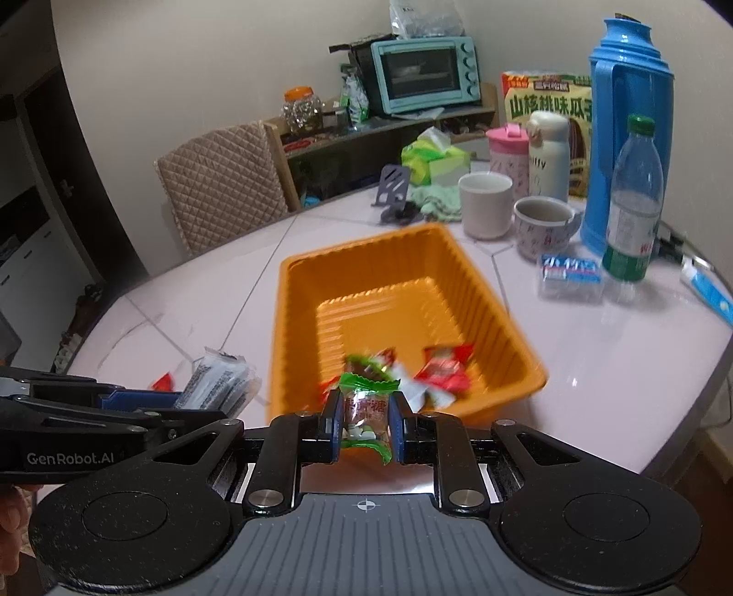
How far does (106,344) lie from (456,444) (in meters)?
0.667

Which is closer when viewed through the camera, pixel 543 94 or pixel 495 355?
pixel 495 355

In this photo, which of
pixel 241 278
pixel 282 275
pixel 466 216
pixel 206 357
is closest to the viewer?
pixel 206 357

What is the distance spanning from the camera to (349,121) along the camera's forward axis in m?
1.110

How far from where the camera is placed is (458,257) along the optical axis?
363 millimetres

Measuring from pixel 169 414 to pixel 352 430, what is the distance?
8.8cm

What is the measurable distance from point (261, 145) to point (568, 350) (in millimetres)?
1175

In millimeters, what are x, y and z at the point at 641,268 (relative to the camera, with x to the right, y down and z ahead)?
(322, -56, 303)

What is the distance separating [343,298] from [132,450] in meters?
0.369

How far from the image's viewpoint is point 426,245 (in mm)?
433

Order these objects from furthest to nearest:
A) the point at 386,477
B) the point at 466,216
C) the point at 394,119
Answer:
the point at 394,119 → the point at 466,216 → the point at 386,477

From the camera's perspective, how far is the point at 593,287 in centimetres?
34.6

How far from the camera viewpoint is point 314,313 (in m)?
0.436

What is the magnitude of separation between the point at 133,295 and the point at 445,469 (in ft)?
2.531

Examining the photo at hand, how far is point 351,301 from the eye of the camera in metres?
0.447

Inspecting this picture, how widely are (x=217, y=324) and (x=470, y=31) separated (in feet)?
4.739

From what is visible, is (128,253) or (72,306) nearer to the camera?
(72,306)

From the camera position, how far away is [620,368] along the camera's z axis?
285 millimetres

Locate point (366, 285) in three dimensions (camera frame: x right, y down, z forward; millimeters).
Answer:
(0, -41, 449)

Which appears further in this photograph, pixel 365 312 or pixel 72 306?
pixel 72 306

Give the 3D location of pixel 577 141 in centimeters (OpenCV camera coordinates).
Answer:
(38.4, -31.9, 47.8)

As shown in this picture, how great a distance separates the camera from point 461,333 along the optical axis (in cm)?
36.5

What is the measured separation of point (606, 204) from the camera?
370mm
